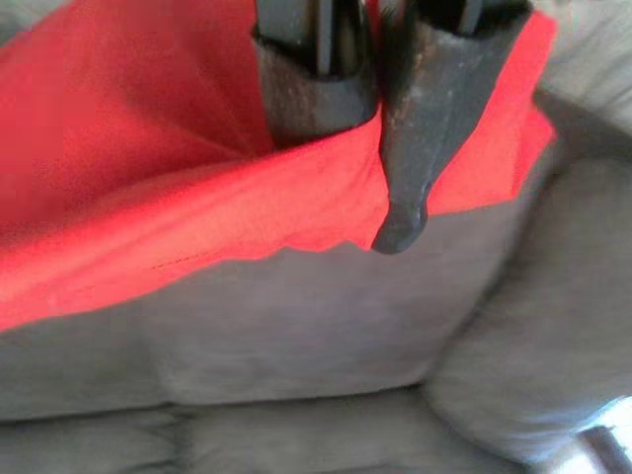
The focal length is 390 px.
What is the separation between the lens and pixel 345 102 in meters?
0.056

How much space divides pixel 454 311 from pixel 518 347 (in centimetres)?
9.0

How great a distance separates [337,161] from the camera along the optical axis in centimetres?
6.2

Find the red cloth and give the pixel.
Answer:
(198,198)

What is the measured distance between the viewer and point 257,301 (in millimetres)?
516

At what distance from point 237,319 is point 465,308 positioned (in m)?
0.308

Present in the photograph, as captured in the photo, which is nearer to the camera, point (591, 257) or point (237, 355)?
point (591, 257)

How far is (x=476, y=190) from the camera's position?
3.67 inches

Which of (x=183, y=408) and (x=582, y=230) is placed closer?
(x=582, y=230)

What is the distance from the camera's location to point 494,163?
0.284ft

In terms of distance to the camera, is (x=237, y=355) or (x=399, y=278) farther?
(x=237, y=355)

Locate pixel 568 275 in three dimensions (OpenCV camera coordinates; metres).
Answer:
(0.273, 0.037, 0.422)

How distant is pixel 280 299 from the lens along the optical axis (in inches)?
20.37

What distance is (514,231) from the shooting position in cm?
44.1

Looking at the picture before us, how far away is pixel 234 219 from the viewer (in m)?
0.062

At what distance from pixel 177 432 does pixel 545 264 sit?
723 mm

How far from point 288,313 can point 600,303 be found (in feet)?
1.225

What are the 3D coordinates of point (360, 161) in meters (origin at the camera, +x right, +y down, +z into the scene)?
(0.007, -0.013, 0.064)
